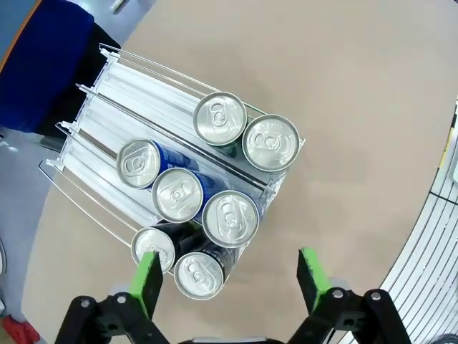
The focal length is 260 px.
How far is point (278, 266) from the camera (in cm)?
35.6
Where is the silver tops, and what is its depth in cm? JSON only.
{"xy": [231, 218], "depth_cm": 22.6}
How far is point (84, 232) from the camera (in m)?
0.409
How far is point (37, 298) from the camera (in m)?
0.427
